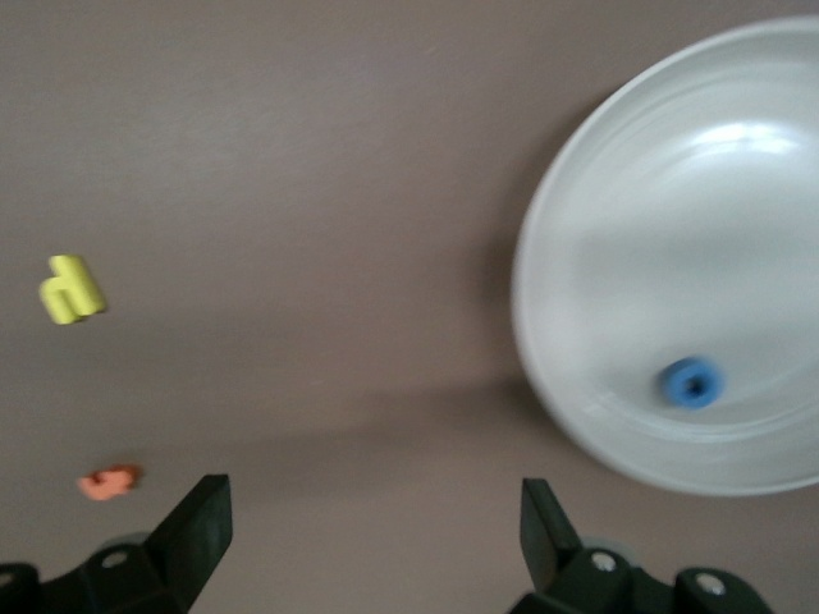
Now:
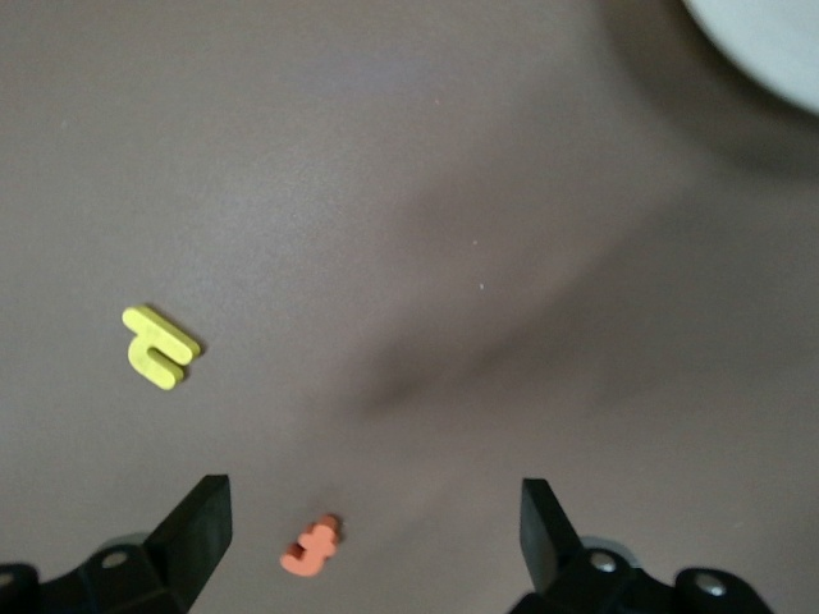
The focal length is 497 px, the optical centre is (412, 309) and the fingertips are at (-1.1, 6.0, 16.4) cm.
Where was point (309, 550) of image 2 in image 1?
[106, 483]
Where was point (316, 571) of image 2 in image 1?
[104, 500]
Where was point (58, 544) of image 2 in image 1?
out of view
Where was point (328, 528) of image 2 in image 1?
[129, 475]
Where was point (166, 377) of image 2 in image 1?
[62, 317]
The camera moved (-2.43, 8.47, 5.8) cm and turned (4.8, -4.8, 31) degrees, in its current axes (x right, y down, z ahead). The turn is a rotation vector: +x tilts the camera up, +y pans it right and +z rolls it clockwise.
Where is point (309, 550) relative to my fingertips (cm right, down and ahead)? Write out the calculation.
In image 1: (106, 483)
Lens distortion: small
Without the rotation = (106, 483) rotated by (-4.8, 4.8, -31) degrees = (289, 647)
Parallax in y = 647 - 550 = 97 px
Pixels from centre = 647 - 309 = 338 px
Depth = (focal length * move down - pixels from centre * move ahead) / parallax = (497 * 8.47 - 338 * 5.8) / 97 = (4209.59 - 1960.4) / 97 = 2249.19 / 97 = 23.2 cm
Right of the camera ≈ -4.9 cm
Down from the camera ≈ 11.4 cm
Offset = (right, down, depth) - fingertips = (-4.9, 11.4, 23.2) - (-1.1, 6.0, 16.4) = (-3.8, 5.4, 6.8) cm
Between the fingers? no
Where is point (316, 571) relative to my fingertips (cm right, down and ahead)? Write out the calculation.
In image 1: (104, 500)
Lens distortion: small
Without the rotation = (104, 500) rotated by (-4.8, 4.8, -31) degrees = (296, 664)
Parallax in y = 664 - 571 = 93 px
Pixels from centre = 664 - 309 = 355 px
Depth = (focal length * move down - pixels from centre * move ahead) / parallax = (497 * 8.47 - 355 * 5.8) / 93 = (4209.59 - 2059) / 93 = 2150.59 / 93 = 23.1 cm
Right of the camera ≈ -4.5 cm
Down from the camera ≈ 12.4 cm
Offset = (right, down, depth) - fingertips = (-4.5, 12.4, 23.1) - (-1.1, 6.0, 16.4) = (-3.4, 6.4, 6.7) cm
Between the fingers? no
